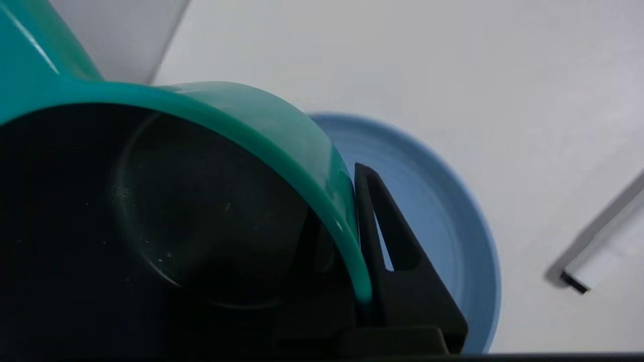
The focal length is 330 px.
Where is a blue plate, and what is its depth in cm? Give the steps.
Pixel: (432, 197)
Endpoints: (367, 120), (497, 321)
Apparent size = √((497 − 367)² + (321 − 120)²) = 239 px
Actual size ≈ 13.6 cm
Depth = focal length × actual size ÷ apparent size = 330 × 13.6 ÷ 239 = 18.8 cm
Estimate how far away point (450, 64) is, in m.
0.200
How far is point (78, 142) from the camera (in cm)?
8.5
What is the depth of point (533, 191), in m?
0.190
